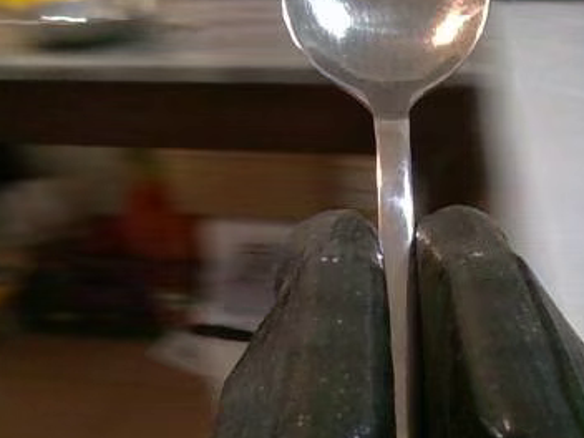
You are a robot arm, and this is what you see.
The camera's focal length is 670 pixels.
**From the camera's point of view, which is nearer: the surface at 350,365 or the surface at 326,9?**
surface at 350,365

**How much distance separates the camera from the surface at 141,9 (inches)?**
33.2

**I need to know which of the surface at 531,282 and the surface at 382,233 is farther from the camera.**
surface at 382,233

